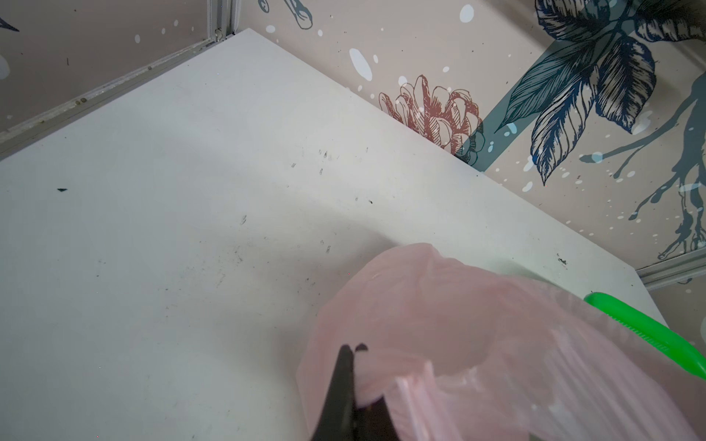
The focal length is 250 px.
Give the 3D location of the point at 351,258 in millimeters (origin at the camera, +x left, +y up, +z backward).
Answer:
(1, -50, -305)

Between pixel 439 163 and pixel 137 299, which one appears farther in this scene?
pixel 439 163

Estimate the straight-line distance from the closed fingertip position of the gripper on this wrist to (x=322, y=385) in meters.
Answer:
0.146

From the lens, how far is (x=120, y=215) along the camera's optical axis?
0.738 feet

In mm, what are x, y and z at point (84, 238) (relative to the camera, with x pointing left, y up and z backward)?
(220, -18, -204)

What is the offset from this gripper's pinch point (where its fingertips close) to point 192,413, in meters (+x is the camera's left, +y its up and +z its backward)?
(0.113, -0.082, -0.083)

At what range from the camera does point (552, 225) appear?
23.84 inches

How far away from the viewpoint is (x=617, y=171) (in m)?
0.545

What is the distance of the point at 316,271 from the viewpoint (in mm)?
277

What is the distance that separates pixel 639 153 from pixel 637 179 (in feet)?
0.221

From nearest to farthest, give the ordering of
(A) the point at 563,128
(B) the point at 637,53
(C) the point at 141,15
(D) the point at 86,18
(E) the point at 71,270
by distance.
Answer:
(E) the point at 71,270, (D) the point at 86,18, (C) the point at 141,15, (B) the point at 637,53, (A) the point at 563,128

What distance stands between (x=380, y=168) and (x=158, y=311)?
341 mm

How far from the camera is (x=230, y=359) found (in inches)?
7.98

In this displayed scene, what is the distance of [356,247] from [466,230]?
0.233m

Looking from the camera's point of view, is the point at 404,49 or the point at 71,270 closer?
the point at 71,270

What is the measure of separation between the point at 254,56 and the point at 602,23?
1.912 ft

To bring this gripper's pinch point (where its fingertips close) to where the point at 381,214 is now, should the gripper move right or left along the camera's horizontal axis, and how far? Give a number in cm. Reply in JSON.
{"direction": "right", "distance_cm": 4.4}

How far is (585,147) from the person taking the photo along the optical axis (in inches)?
20.81

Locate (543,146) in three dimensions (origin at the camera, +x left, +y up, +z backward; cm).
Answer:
(-42.1, 14.1, -54.4)

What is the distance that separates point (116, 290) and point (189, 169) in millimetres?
132

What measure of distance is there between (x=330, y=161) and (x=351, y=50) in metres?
0.258

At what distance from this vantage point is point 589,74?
17.58 inches

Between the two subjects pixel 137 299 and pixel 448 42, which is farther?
pixel 448 42

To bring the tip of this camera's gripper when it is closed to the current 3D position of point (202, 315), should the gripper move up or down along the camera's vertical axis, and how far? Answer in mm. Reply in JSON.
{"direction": "down", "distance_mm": 29}

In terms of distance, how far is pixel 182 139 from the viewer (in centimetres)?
29.4

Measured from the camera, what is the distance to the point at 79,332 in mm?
175

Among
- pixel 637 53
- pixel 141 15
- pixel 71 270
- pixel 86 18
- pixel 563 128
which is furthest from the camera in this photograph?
pixel 563 128
